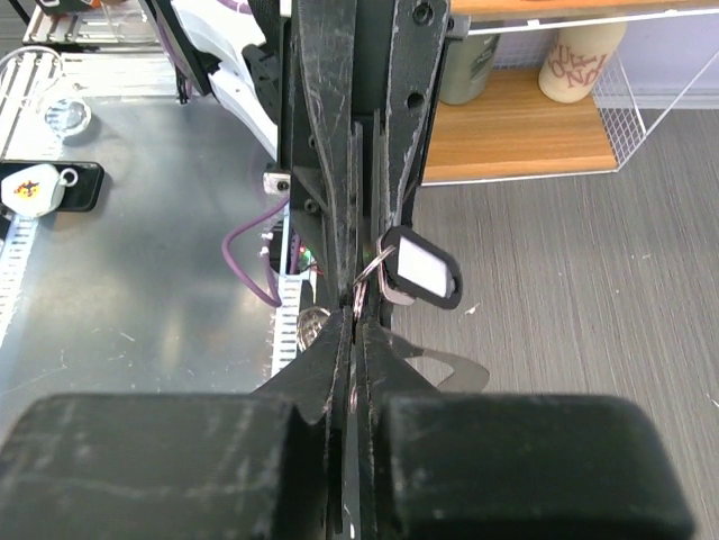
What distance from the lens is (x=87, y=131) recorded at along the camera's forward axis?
0.65 metres

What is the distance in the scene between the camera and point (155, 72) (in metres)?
0.69

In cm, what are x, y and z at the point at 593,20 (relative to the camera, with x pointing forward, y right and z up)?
(39.5, 21.1, 22.5)

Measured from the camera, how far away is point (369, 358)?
10.3cm

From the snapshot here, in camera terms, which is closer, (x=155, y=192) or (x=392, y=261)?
(x=392, y=261)

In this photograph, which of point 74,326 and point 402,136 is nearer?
point 402,136

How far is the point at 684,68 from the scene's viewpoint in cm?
66.1

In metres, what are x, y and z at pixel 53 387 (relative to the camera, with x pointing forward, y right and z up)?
(0.510, -0.361, -0.138)

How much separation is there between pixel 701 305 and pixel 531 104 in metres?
0.35

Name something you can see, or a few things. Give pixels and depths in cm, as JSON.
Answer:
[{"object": "black-headed key", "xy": [421, 268], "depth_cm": 15.6}]

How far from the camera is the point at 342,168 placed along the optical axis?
163mm

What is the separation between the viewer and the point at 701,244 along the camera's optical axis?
1.879 feet

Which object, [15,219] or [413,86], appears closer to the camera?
[413,86]

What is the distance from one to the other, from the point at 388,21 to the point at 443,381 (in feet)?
1.37

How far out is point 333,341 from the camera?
0.376 ft

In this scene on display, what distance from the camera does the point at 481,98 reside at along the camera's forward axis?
64.8cm

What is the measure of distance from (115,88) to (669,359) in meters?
0.86

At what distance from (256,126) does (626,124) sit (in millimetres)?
531
